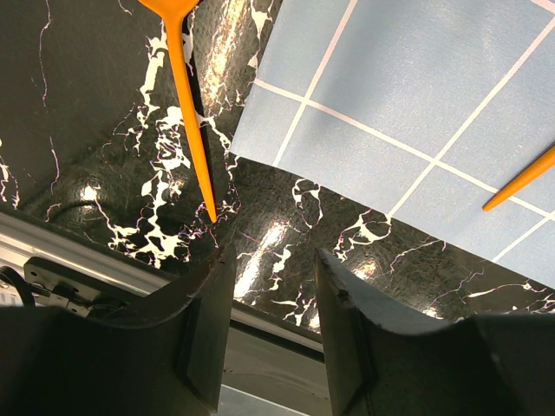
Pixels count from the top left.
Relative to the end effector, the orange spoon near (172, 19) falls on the left.
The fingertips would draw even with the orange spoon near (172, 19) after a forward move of 3.8 in.
